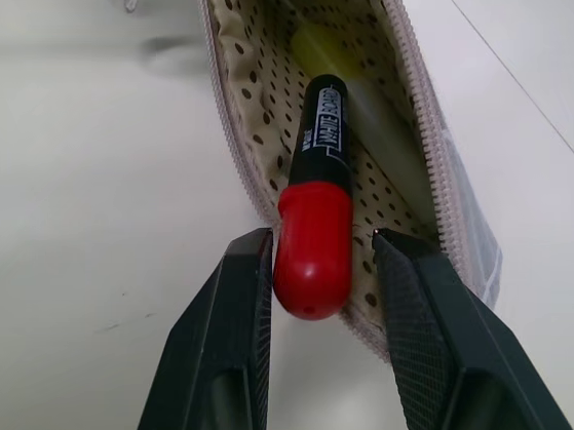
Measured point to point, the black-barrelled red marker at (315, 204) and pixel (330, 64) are 9 centimetres apart.
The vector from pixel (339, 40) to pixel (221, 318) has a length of 13 centimetres.
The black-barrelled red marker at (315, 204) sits 10 centimetres from the camera.
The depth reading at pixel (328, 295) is 9 centimetres.
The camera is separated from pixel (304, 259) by 9 centimetres.
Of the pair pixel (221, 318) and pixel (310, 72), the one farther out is pixel (310, 72).
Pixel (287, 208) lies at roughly 10 centimetres from the camera.
